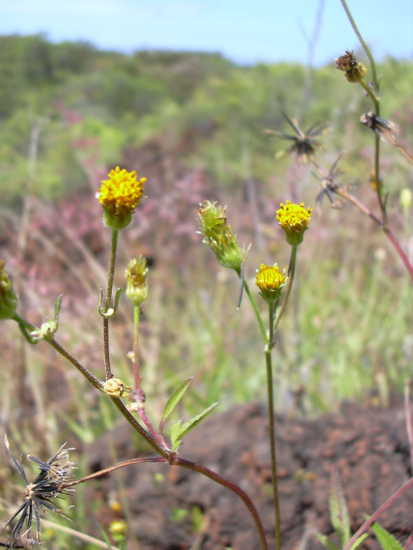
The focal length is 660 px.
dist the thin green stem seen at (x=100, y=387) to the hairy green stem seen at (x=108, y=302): 1.4 cm
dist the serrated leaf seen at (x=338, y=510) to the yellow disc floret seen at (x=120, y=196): 7.6 cm
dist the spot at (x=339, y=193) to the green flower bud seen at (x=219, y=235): 3.5 cm
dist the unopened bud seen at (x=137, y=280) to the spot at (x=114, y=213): 1.7 cm
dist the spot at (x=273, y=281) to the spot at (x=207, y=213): 1.8 cm
